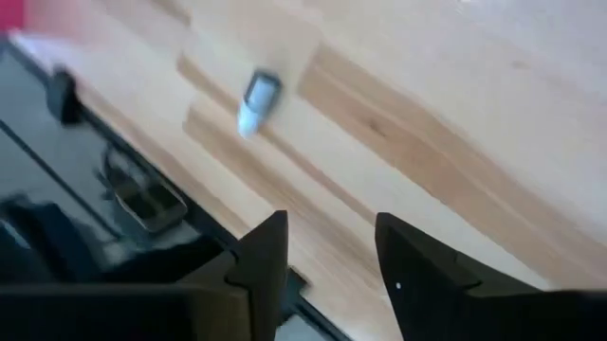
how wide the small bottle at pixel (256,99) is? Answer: About 2.3 cm.
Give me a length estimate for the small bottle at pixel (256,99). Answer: About 5.3 cm.
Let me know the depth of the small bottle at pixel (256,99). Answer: About 21.6 cm.
